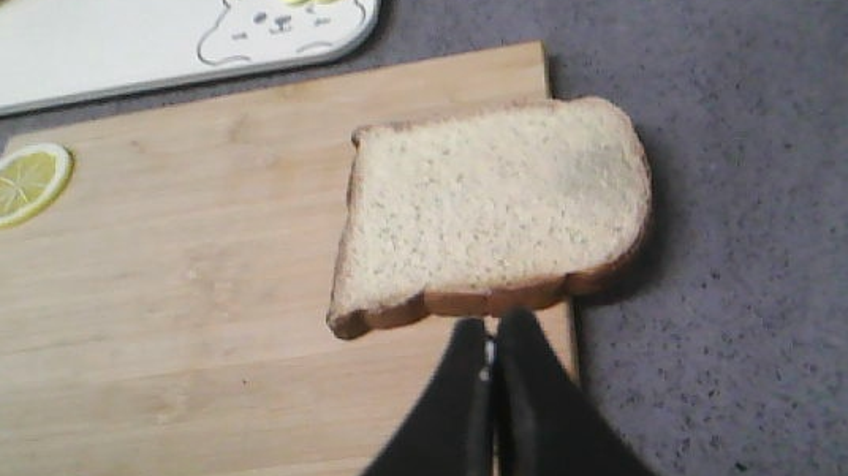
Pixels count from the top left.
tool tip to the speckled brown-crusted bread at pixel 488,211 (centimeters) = 22.5
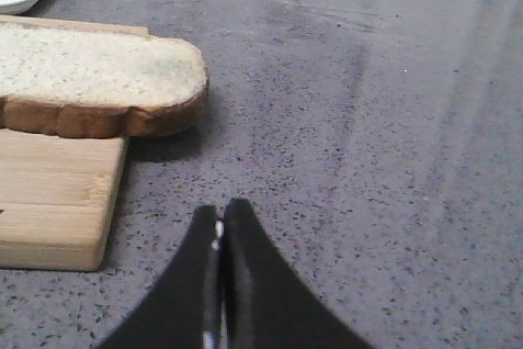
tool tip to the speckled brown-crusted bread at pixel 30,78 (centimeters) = 20.2
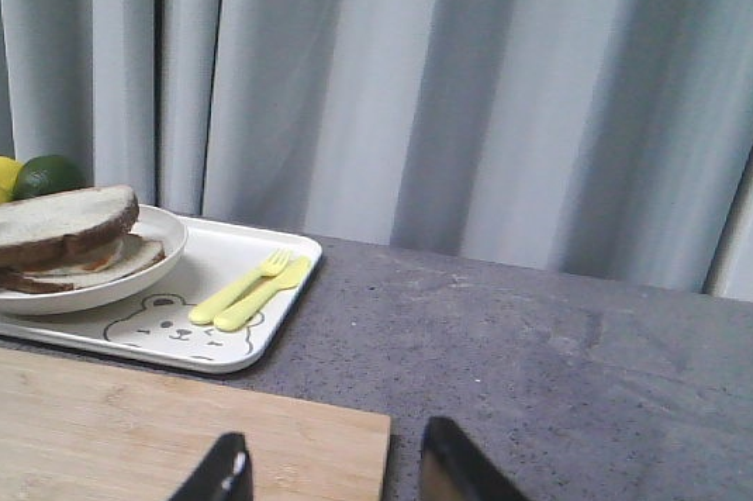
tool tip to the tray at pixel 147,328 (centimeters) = 44.3
